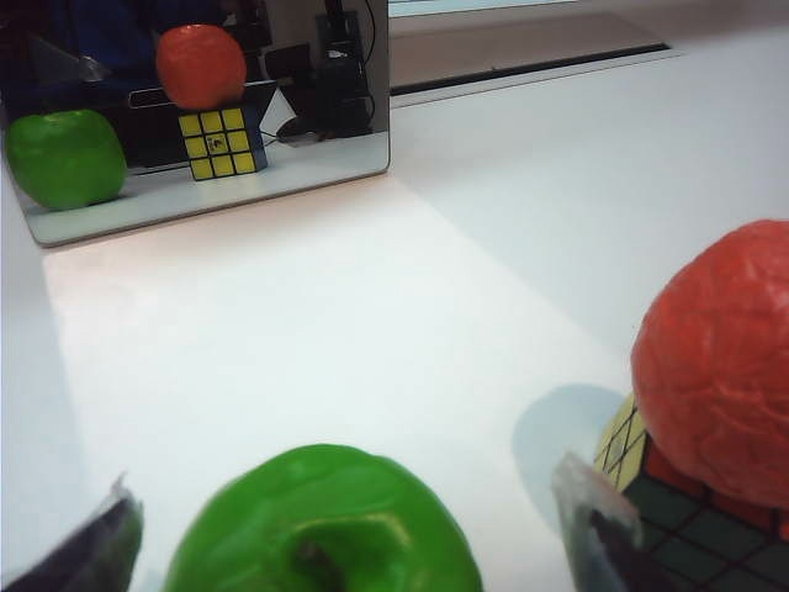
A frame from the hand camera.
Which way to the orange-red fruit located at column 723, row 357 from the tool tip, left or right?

Right, as far as I can tell.

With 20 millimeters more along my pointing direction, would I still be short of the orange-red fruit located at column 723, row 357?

yes

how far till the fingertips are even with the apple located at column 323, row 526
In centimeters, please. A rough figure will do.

Around 2 centimeters forward.

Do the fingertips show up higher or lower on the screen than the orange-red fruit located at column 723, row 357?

The fingertips are lower in the photo.

